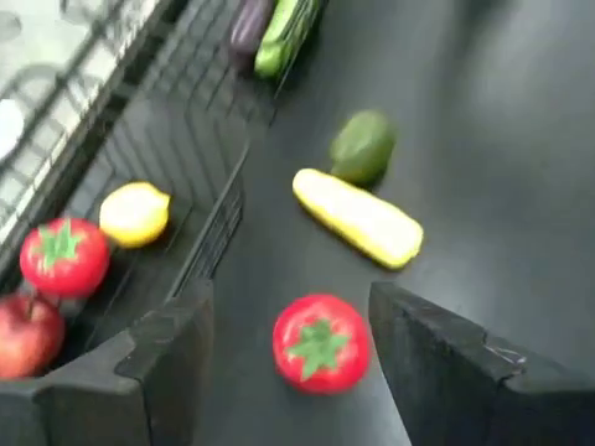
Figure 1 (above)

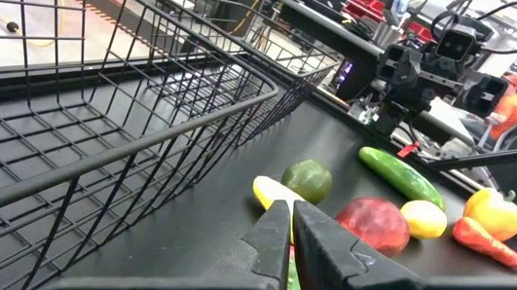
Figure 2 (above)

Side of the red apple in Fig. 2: right.
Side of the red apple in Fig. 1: left.
